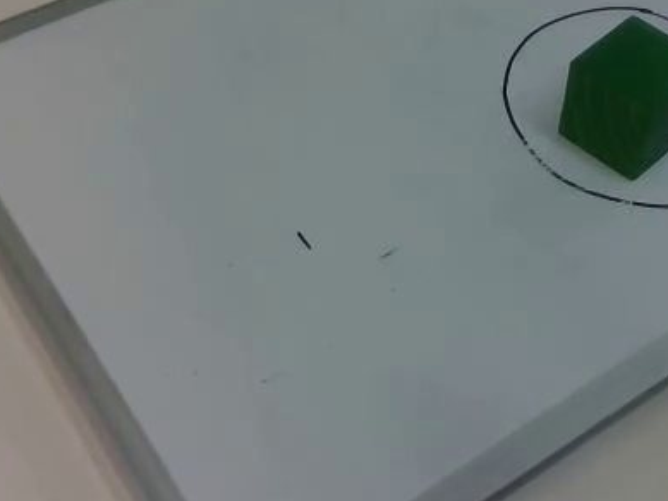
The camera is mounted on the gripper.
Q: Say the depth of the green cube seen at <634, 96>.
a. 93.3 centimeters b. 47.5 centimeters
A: b
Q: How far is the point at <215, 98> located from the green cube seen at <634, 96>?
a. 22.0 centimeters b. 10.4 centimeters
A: a
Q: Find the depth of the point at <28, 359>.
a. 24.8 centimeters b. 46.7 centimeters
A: b
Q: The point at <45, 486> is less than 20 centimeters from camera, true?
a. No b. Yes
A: a
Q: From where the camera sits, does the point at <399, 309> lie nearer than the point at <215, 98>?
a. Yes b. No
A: a
